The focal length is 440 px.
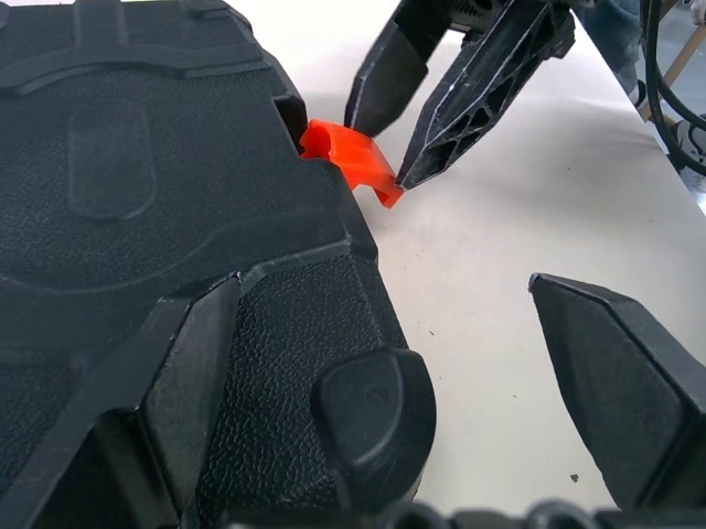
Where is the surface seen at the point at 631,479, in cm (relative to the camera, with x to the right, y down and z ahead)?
(4.5, 3.5, 7.0)

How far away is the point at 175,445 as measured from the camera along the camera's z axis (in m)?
0.068

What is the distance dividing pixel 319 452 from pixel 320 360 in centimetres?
2.0

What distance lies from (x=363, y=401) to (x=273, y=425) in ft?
0.064

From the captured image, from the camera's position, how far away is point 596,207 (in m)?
0.219

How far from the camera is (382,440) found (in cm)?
8.9

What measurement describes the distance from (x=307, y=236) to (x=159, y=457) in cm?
6.6

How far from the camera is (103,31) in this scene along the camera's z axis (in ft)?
0.529

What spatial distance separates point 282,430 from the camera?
0.296 feet

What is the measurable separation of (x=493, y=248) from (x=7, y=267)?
17.4 centimetres

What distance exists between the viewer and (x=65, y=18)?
0.165 meters

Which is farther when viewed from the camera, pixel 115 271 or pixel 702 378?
pixel 115 271

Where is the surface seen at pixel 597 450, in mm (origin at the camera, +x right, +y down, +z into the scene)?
(44, 34, 78)

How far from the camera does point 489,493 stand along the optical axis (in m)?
0.134

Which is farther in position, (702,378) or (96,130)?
(96,130)

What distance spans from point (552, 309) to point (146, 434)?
3.19 inches

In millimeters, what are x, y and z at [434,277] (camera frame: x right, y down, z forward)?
(34, 4, 183)

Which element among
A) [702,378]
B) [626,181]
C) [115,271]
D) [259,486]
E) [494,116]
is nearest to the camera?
[702,378]

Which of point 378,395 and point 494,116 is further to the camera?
point 494,116

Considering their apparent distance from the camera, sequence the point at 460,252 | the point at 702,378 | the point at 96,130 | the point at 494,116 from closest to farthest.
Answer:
the point at 702,378 < the point at 96,130 < the point at 494,116 < the point at 460,252

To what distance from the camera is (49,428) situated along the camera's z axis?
0.266ft

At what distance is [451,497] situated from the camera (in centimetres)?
13.3

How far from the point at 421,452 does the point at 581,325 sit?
4.3cm
